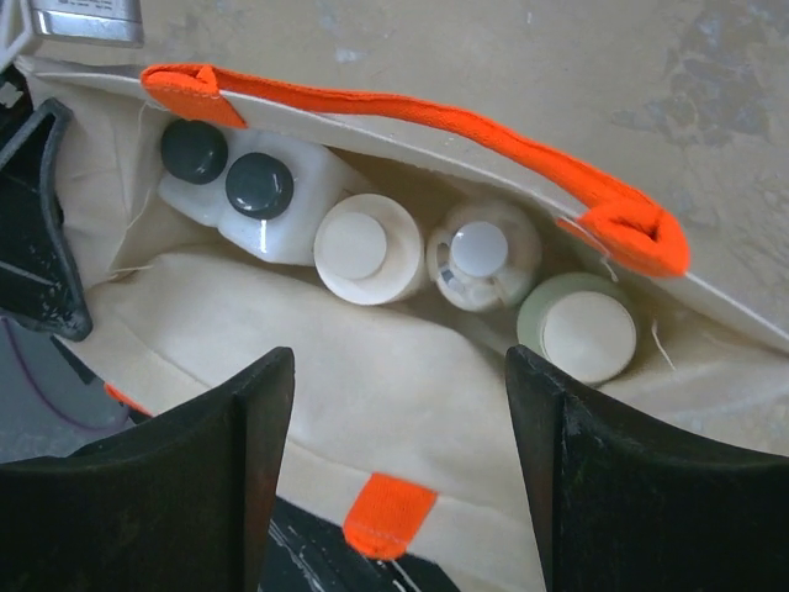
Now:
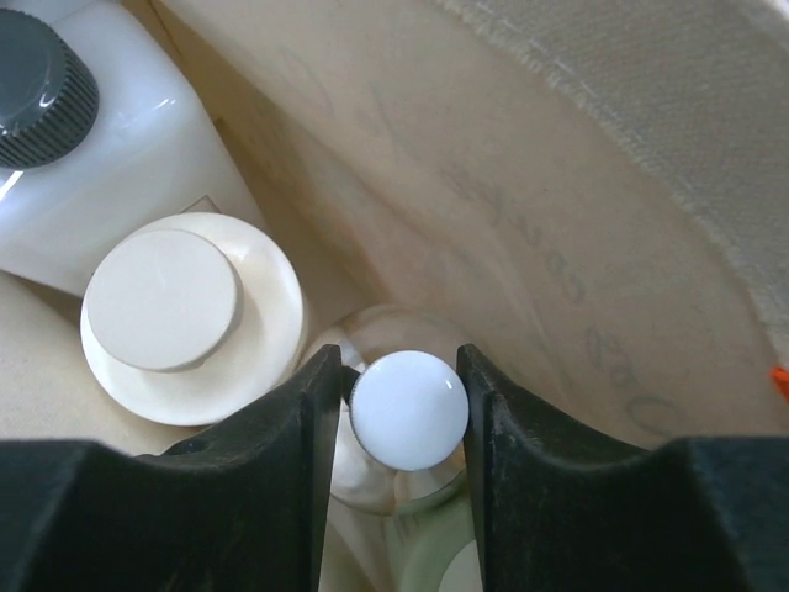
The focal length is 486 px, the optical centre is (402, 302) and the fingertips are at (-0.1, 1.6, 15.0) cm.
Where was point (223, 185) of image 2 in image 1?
[350, 179]
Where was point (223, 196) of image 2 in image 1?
[352, 185]
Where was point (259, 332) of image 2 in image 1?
[399, 245]
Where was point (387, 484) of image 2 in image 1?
[492, 290]
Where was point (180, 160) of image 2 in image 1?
[330, 181]
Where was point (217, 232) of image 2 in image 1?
[360, 206]
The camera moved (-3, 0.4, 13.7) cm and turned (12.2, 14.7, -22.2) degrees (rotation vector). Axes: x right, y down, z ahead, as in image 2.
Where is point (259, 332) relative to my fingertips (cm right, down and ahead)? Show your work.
Same point in image 1: (399, 245)
Lens distortion: small
Without the rotation = (399, 245) rotated by (-12.2, -14.7, 22.2) degrees = (277, 325)
Parallax in x = 277 - 259 = 18 px
Pixels from centre = 277 - 402 = -125 px
Depth = (focal length × move right - pixels from centre × move ahead) / parallax = (486 × (-3) - (-125) × 13.7) / 18 = (-1458 - (-1712.5)) / 18 = 254.5 / 18 = 14.1 cm
Right of the camera = (x - centre x) × depth / focal length = (259 - 402) × 14.1 / 486 = -4.1 cm
Down from the camera = (y - centre y) × depth / focal length = (332 - 302) × 14.1 / 486 = 0.9 cm
From the fingertips = (right, down, depth) - fingertips = (-4.1, 0.9, 14.1) - (-0.1, 1.6, 15.0) = (-4.0, -0.7, -0.9) cm
If I closed now, would that point be between the fingertips? maybe
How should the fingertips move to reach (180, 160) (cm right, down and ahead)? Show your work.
Same point in image 1: (330, 181)
Lens distortion: small
Without the rotation = (330, 181) rotated by (-12.2, -14.7, 22.2) degrees = (237, 238)
Parallax in y = 238 - 160 = 78 px
Pixels from centre = 238 - 302 = -64 px
Depth = (focal length × move down - pixels from centre × move ahead) / parallax = (486 × 0.4 - (-64) × 13.7) / 78 = (194.4 - (-876.8)) / 78 = 1071.2 / 78 = 13.7 cm
Right of the camera = (x - centre x) × depth / focal length = (180 - 402) × 13.7 / 486 = -6.3 cm
Down from the camera = (y - centre y) × depth / focal length = (160 - 302) × 13.7 / 486 = -4.0 cm
From the fingertips = (right, down, depth) - fingertips = (-6.3, -4.0, 13.7) - (-0.1, 1.6, 15.0) = (-6.2, -5.6, -1.3) cm
If I closed now, would that point be between the fingertips? no
